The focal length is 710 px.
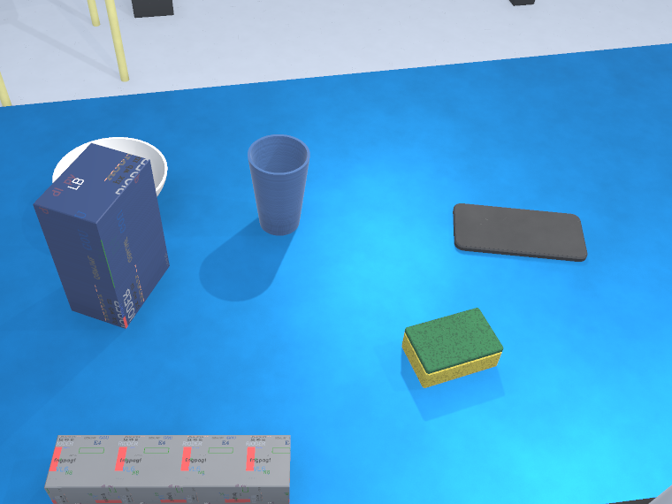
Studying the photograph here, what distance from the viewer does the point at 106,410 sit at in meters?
0.684

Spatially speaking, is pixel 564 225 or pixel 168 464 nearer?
pixel 168 464

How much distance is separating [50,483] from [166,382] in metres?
0.149

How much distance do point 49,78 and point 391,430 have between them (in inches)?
83.52

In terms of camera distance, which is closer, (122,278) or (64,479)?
(64,479)

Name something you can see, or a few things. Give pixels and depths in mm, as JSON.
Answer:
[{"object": "cup", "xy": [278, 187], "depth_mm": 782}, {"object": "sponge", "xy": [451, 347], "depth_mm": 714}, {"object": "box", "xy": [170, 470], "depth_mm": 604}]

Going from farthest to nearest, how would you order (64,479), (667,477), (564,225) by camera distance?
(564,225), (667,477), (64,479)

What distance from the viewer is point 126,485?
59.4 cm

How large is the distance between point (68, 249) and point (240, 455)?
25.5cm

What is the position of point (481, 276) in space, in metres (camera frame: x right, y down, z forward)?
(0.169, 0.028, 0.824)

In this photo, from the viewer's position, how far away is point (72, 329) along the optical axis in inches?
29.33

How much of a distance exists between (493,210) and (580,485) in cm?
35.6

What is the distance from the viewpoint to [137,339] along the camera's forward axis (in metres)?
0.741

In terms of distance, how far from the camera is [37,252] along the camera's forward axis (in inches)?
32.03

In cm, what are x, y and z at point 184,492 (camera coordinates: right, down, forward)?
(-12.9, 20.5, 60.4)

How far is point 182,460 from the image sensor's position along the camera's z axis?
0.611 metres

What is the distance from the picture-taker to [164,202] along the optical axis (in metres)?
0.878

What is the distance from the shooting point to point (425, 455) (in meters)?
0.669
